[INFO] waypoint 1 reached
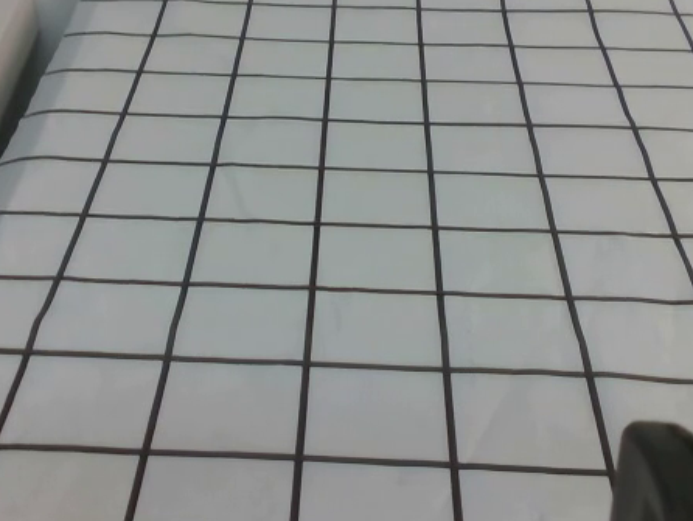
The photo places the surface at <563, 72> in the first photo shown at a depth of 49.3 centimeters.
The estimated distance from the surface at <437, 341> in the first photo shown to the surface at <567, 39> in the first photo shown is 24.3 centimeters.
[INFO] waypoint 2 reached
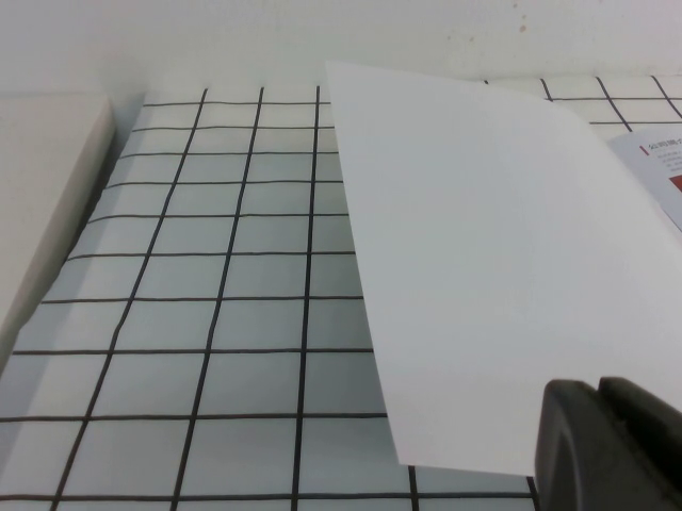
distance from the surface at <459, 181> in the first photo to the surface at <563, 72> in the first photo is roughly 11.3 centimeters
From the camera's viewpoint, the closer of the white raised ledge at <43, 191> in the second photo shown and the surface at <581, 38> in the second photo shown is the white raised ledge at <43, 191> in the second photo shown.
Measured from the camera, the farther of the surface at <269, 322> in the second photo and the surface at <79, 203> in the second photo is the surface at <79, 203> in the second photo.
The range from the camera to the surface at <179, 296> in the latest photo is 37.1 centimeters.
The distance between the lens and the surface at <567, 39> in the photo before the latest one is 51.8 centimeters.
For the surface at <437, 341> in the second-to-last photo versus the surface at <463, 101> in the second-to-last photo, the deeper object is the surface at <463, 101> in the second-to-last photo.
